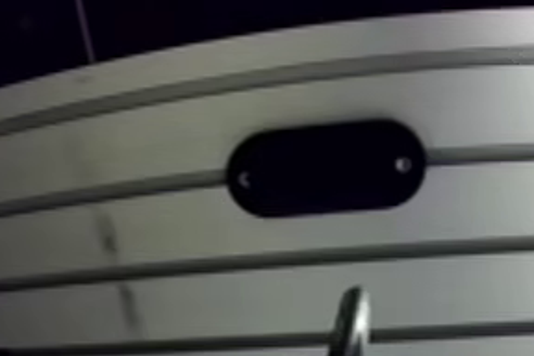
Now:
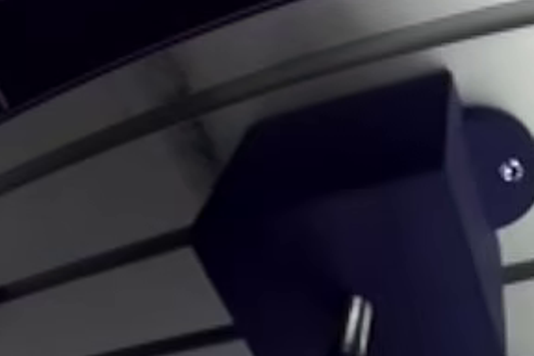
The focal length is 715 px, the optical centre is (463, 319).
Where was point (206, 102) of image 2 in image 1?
out of view
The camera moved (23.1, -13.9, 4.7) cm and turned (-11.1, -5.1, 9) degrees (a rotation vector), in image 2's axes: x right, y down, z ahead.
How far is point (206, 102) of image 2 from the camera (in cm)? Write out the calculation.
Match in image 1: out of view, so can't triangulate
Depth by eye: about 24.0 cm
